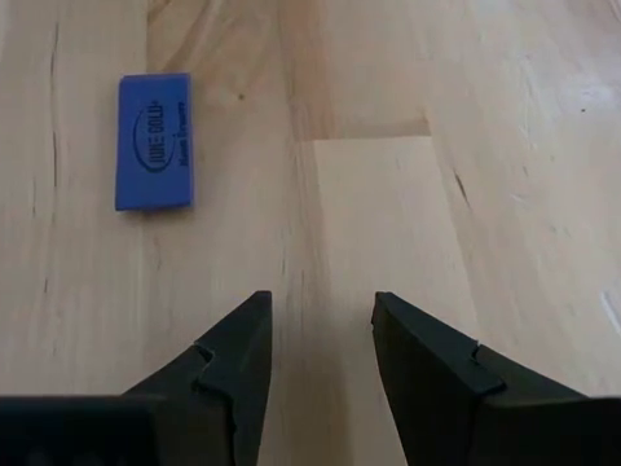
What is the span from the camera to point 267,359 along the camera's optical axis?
0.294ft

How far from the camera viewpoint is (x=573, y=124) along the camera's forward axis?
153mm

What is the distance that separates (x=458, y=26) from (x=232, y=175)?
0.351ft

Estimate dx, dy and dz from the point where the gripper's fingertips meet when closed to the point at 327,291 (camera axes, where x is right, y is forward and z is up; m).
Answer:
(0.000, 0.009, 0.003)

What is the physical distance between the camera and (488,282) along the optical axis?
4.96 inches

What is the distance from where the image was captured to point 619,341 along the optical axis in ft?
0.410

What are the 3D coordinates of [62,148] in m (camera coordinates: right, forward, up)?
(-0.075, 0.122, 0.026)

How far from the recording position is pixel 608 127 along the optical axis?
0.154 metres

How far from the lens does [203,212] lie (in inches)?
4.77

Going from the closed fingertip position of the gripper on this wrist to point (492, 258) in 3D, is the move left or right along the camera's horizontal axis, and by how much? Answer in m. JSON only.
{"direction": "right", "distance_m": 0.050}

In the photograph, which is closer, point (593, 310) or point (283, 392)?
point (283, 392)

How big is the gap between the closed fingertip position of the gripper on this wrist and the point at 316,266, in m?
0.015

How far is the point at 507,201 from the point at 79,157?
0.133 metres

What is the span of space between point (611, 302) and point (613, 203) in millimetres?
34

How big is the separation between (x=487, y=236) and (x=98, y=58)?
137 mm

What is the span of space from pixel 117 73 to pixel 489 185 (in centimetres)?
12.7

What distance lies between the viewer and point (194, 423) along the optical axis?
0.137 feet

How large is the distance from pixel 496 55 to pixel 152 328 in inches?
6.00

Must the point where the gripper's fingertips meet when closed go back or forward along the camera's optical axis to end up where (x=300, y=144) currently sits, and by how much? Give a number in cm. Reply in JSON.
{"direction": "forward", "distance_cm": 2.5}

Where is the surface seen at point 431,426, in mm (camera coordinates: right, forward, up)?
(21, 75, -34)

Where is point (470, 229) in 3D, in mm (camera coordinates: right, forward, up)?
(49, 132, 1)

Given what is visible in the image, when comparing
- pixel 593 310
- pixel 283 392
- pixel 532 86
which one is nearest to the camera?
pixel 283 392

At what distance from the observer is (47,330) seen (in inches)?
4.08

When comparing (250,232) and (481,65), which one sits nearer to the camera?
(250,232)

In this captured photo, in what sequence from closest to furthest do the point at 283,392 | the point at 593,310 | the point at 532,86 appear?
1. the point at 283,392
2. the point at 593,310
3. the point at 532,86

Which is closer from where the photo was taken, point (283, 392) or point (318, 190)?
point (283, 392)

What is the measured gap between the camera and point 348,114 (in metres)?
0.141
